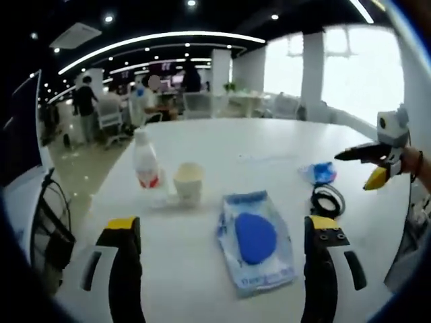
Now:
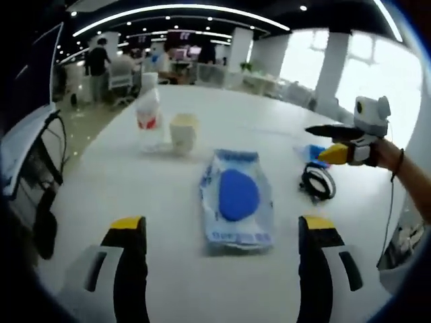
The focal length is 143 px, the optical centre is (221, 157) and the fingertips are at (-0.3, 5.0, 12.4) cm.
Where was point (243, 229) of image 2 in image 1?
[268, 270]
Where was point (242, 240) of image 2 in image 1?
[269, 280]
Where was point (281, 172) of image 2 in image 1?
[290, 200]
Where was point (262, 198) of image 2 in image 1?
[279, 235]
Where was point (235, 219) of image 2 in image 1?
[258, 262]
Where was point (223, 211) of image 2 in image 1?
[245, 257]
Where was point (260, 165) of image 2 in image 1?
[271, 203]
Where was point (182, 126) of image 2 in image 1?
[188, 181]
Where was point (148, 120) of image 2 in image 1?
[150, 179]
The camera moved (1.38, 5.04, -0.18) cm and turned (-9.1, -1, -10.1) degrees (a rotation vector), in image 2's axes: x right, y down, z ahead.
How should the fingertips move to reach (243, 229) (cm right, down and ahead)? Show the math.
Match in image 1: (268, 270)
Lens distortion: too large to triangulate
Depth ≈ 18.9 cm
Right of the camera ≈ 3.3 cm
Down from the camera ≈ 10.6 cm
Offset = (right, down, depth) − fingertips = (3.3, 10.6, 18.9) − (-0.3, 5.0, 12.4) = (3.6, 5.6, 6.5) cm
Between the fingers? no
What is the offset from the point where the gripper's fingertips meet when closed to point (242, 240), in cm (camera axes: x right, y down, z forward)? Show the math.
Match in image 1: (269, 280)
Lens distortion: too large to triangulate
Depth ≈ 16.4 cm
Right of the camera ≈ 2.8 cm
Down from the camera ≈ 11.0 cm
Offset = (right, down, depth) − fingertips = (2.8, 11.0, 16.4) − (-0.3, 5.0, 12.4) = (3.1, 6.0, 4.0) cm
Between the fingers? no
